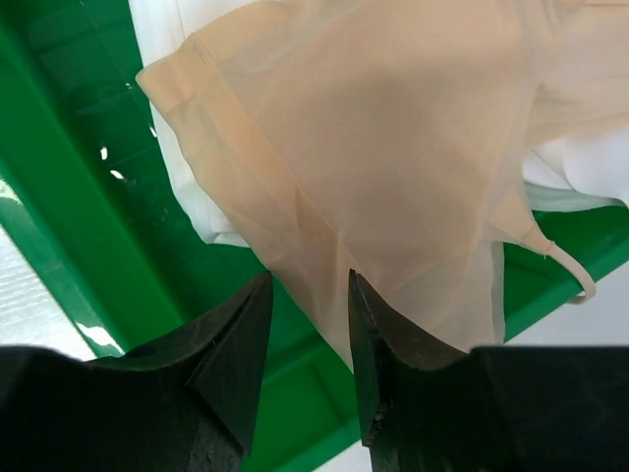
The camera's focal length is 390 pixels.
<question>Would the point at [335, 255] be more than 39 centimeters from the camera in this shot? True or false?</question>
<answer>false</answer>
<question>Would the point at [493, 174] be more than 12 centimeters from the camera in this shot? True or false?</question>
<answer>true</answer>
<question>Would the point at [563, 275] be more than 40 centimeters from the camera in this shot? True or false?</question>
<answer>false</answer>
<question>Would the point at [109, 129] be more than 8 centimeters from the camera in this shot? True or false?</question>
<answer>true</answer>
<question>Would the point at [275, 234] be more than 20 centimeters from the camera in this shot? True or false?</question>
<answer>false</answer>
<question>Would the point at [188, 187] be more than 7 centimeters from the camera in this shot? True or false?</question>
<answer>true</answer>
